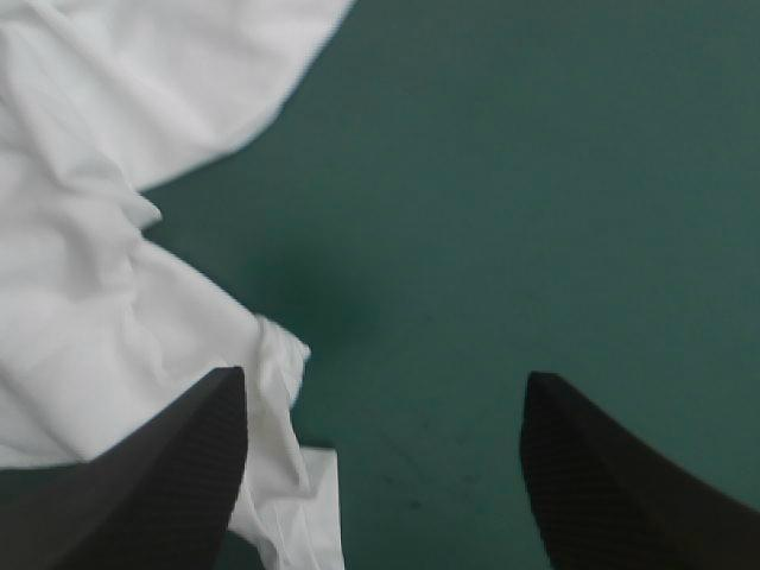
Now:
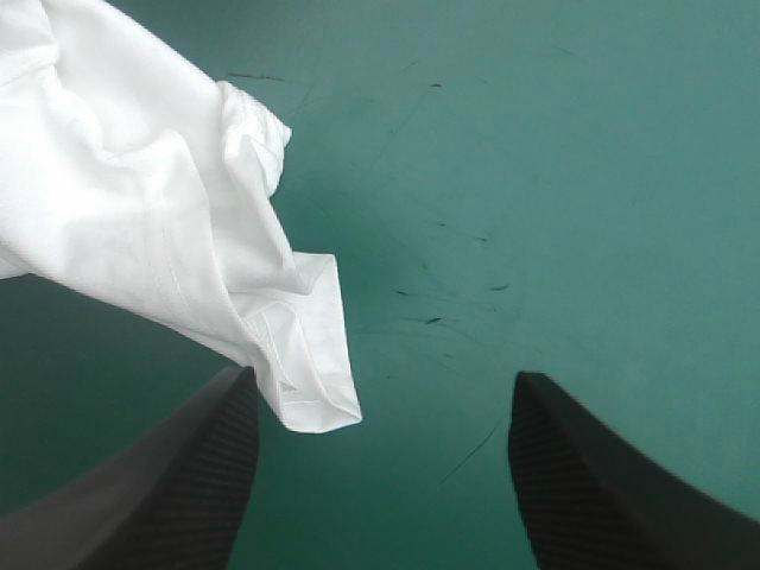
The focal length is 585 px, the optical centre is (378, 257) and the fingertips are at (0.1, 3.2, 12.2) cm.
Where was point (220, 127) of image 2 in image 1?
[257, 359]
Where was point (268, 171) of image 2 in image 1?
[291, 391]
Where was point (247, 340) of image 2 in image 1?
[261, 533]
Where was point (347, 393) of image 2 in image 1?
[336, 566]
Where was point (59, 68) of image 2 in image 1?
[136, 306]
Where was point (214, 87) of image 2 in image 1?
[255, 323]
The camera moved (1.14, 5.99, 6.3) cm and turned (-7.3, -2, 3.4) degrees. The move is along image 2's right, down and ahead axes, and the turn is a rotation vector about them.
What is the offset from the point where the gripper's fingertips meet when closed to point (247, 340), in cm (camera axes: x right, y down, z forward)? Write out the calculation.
Same point in image 1: (261, 533)
Lens distortion: small
Corrected for the turn = (261, 533) rotated by (7.3, 2, -3.4) degrees = (301, 451)
Parallax in y = 451 - 340 = 111 px
Pixels from centre = 451 - 257 = 194 px
Depth = (focal length * move down - pixels from centre * move ahead) / parallax = (585 * 5.99 - 194 * 6.3) / 111 = (3504.15 - 1222.2) / 111 = 2281.95 / 111 = 20.6 cm
Right of the camera = (x - centre x) * depth / focal length = (247 - 378) * 20.6 / 585 = -4.6 cm
Down from the camera = (y - centre y) * depth / focal length = (340 - 257) * 20.6 / 585 = 2.9 cm
From the fingertips = (right, down, depth) - fingertips = (-4.6, 2.9, 20.6) - (0.1, 3.2, 12.2) = (-4.7, -0.3, 8.4) cm
Is that point where the fingertips would close? no
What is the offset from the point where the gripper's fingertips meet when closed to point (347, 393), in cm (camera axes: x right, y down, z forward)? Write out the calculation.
Same point in image 1: (336, 566)
Lens distortion: small
Corrected for the turn = (336, 566) rotated by (7.3, 2, -3.4) degrees = (373, 477)
Parallax in y = 477 - 393 = 84 px
Pixels from centre = 477 - 257 = 220 px
Depth = (focal length * move down - pixels from centre * move ahead) / parallax = (585 * 5.99 - 220 * 6.3) / 84 = (3504.15 - 1386) / 84 = 2118.15 / 84 = 25.2 cm
Right of the camera = (x - centre x) * depth / focal length = (347 - 378) * 25.2 / 585 = -1.3 cm
Down from the camera = (y - centre y) * depth / focal length = (393 - 257) * 25.2 / 585 = 5.9 cm
From the fingertips = (right, down, depth) - fingertips = (-1.3, 5.9, 25.2) - (0.1, 3.2, 12.2) = (-1.4, 2.7, 13.0) cm
Is that point where the fingertips would close? no
